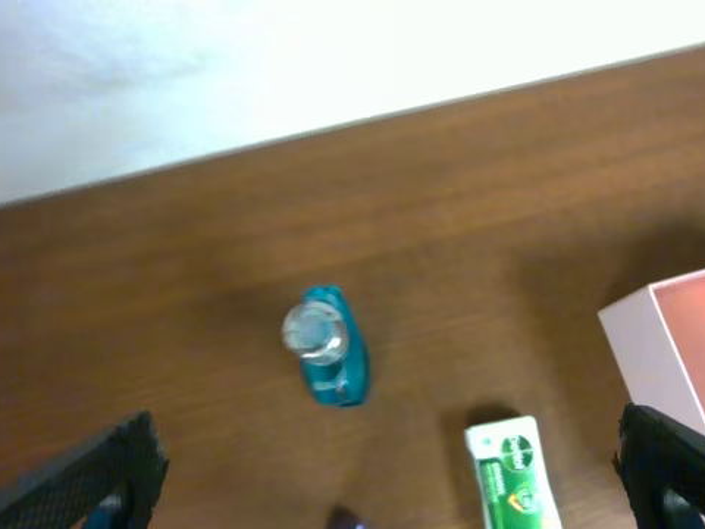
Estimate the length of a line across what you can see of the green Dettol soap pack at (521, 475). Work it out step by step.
True size ≈ 5.3 cm
Edge pixels: (480, 486), (545, 470)
Size in pixels = √((545 - 480)² + (486 - 470)²) = 67 px
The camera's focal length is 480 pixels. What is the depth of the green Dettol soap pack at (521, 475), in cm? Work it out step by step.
Depth = focal length × true size / size in pixels = 480 × 5.3 / 67 = 38.0 cm
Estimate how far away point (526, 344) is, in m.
0.428
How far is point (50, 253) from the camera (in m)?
0.467
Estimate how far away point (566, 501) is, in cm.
38.8
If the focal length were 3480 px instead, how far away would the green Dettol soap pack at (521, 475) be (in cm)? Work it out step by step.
Depth = focal length × true size / size in pixels = 3480 × 5.3 / 67 = 275.3 cm
